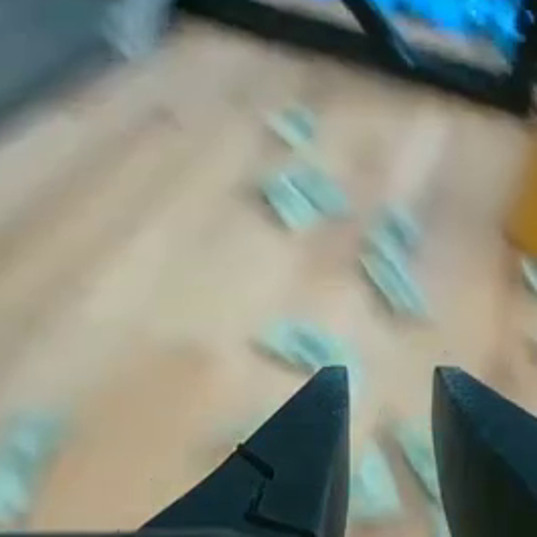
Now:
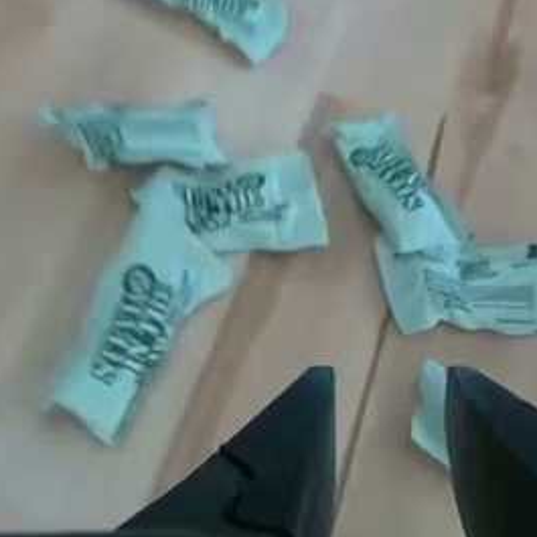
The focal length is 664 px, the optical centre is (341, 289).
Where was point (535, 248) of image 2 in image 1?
out of view
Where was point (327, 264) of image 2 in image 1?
[400, 524]
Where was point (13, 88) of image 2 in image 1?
[199, 418]
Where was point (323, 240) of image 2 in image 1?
[397, 510]
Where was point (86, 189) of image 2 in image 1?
hidden
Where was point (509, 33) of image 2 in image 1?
[506, 357]
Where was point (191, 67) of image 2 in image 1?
hidden
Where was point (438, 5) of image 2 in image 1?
[456, 342]
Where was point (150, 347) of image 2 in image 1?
out of view
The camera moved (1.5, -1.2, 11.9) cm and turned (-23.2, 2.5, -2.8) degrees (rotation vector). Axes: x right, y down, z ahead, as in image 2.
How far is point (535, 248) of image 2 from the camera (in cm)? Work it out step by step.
Same point in image 1: out of view, so can't triangulate
Depth by eye ≈ 21.3 cm
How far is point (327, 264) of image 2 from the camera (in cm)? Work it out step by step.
Same point in image 1: (400, 524)
Lens distortion: small
Corrected for the turn = (400, 524) rotated by (23.2, -2.5, 2.8) degrees = (364, 247)
Shift in x = 364 − 327 = 37 px
Pixels from centre = 364 − 341 = 23 px
Depth = (focal length × move right − pixels from centre × move ahead) ÷ shift = (664 × 1.5 − 23 × 11.9) ÷ 37 = (996 − 273.7) ÷ 37 = 722.3 ÷ 37 = 19.5 cm
